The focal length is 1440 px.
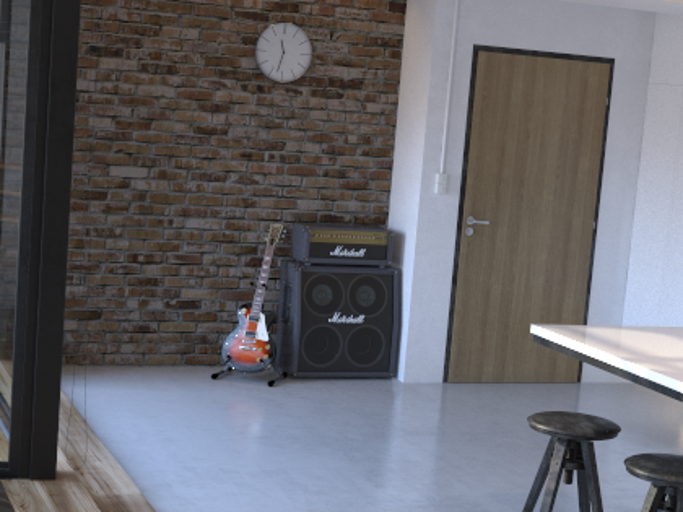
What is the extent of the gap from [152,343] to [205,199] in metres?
0.95

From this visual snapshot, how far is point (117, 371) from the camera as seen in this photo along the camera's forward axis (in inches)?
343

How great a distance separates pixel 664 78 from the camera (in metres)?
9.17

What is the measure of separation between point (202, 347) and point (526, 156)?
2.36 m

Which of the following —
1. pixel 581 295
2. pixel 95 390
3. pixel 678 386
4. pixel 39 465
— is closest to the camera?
pixel 678 386

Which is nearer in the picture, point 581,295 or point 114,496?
point 114,496

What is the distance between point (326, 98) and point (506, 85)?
1.13 m

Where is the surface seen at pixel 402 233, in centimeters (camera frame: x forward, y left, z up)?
(912, -39, 14)

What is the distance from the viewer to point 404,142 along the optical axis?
360 inches

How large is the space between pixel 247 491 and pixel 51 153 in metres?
1.83

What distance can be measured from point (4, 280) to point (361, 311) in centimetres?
371

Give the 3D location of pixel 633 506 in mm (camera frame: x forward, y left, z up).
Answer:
(6612, -1353, -1161)

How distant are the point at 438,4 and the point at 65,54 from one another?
377 cm

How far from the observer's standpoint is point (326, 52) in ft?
29.6

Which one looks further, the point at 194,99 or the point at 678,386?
the point at 194,99

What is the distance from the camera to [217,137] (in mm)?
8868

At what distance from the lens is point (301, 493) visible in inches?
253

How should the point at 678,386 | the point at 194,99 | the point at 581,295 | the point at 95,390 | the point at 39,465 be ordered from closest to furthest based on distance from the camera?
the point at 678,386, the point at 39,465, the point at 95,390, the point at 194,99, the point at 581,295

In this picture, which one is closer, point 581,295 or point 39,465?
point 39,465

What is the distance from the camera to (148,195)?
877 cm

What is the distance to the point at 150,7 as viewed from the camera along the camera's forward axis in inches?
339

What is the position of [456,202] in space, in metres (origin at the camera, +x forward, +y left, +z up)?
(8.98, -0.72, 0.33)

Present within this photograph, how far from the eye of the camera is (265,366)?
8.63 m
